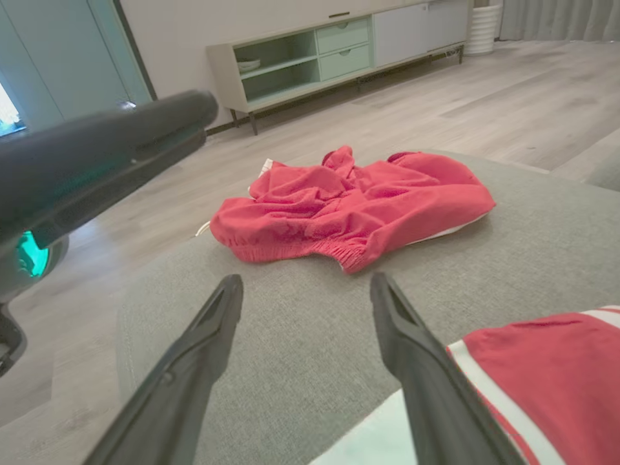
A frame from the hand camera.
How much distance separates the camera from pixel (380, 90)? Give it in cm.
~241 centimeters
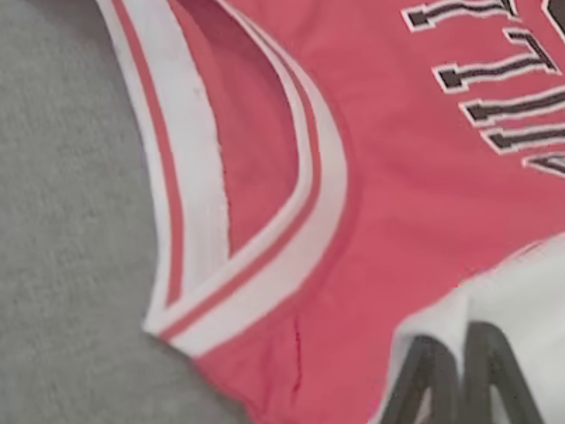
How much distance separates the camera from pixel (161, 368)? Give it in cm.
~20 centimeters
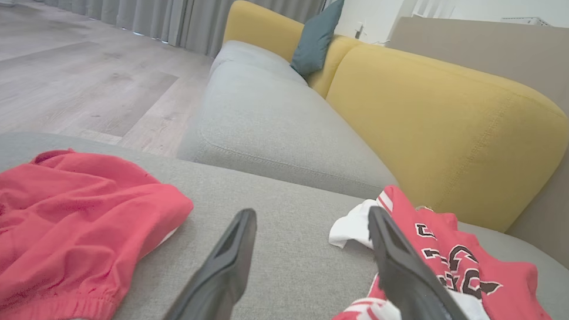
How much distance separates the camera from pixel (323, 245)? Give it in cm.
~32 centimeters
